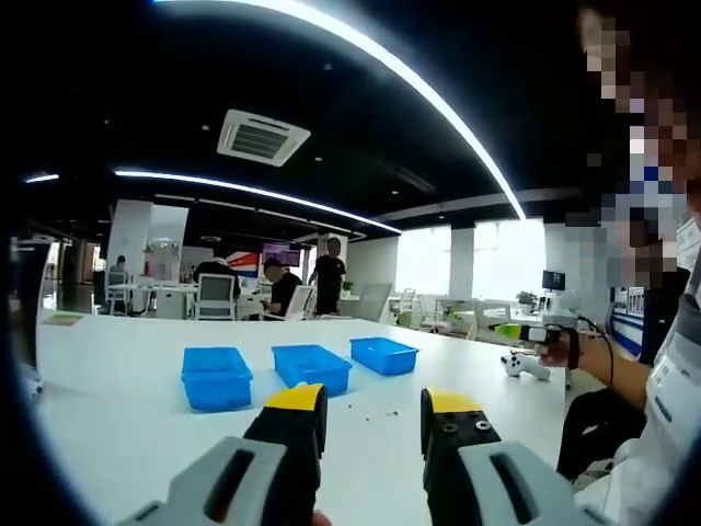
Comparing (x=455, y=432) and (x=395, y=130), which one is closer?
(x=455, y=432)

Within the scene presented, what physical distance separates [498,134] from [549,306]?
2564mm

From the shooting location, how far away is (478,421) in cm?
6.8

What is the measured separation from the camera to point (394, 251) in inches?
199.03

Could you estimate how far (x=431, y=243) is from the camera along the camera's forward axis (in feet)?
15.522

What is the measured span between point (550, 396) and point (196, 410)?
676 mm

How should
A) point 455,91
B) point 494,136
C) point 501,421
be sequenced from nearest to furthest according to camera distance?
point 501,421 < point 455,91 < point 494,136

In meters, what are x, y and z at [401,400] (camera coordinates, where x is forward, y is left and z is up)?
(0.399, -0.066, -0.229)

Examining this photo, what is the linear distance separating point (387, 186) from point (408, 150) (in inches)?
40.52

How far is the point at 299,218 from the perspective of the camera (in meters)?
4.672

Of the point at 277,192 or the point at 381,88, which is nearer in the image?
the point at 381,88

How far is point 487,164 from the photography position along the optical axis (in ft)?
7.443

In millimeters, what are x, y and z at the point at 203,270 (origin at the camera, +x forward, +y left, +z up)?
(2103, 1821, 120)

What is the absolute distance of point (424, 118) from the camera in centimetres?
191.5

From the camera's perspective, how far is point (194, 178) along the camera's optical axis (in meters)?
2.505

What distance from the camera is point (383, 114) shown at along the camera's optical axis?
189.7cm

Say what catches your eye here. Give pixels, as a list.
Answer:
- white counter [131,427]

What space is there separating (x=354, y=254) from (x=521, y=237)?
12.557ft
